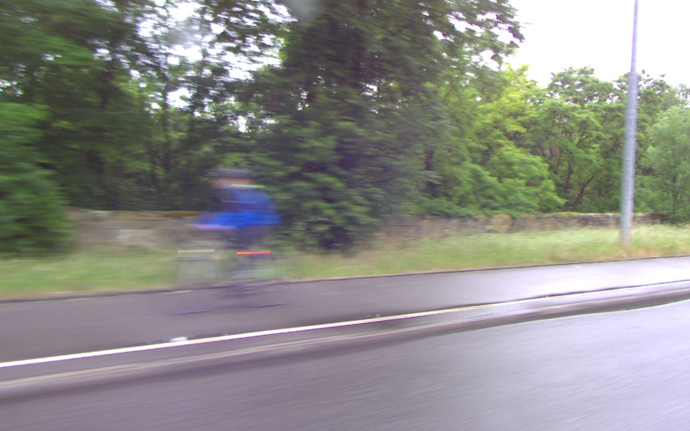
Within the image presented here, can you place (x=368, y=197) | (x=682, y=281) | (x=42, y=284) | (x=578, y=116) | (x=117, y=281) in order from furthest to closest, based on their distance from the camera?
(x=578, y=116) > (x=368, y=197) > (x=682, y=281) > (x=117, y=281) > (x=42, y=284)

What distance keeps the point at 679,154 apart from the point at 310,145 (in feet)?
72.3

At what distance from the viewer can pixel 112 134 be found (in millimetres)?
14279

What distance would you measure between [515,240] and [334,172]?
5.42 m

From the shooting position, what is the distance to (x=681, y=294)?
9.67m

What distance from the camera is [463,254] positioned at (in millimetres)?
11344

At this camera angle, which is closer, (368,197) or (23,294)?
(23,294)

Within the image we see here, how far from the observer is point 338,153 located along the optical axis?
11.8 meters

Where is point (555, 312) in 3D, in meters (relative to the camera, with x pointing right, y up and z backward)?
(3.18, -1.42, -7.33)

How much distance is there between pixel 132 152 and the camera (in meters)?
13.8

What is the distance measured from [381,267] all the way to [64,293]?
18.4 ft

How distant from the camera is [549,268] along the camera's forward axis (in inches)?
429

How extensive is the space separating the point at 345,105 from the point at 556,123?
23.8 metres

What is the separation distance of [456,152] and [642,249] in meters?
11.6

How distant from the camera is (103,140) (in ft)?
40.6

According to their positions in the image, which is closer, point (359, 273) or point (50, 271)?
point (50, 271)

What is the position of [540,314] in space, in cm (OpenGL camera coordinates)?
(292, -142, -724)

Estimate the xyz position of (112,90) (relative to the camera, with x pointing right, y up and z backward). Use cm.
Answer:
(-661, 343, -1340)

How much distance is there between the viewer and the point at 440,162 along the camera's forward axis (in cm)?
2233

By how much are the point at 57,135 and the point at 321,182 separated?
699 centimetres

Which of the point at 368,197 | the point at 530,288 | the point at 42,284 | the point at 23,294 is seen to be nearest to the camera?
the point at 23,294

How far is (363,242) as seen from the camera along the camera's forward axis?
13.0 meters

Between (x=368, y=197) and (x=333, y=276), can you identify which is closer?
(x=333, y=276)
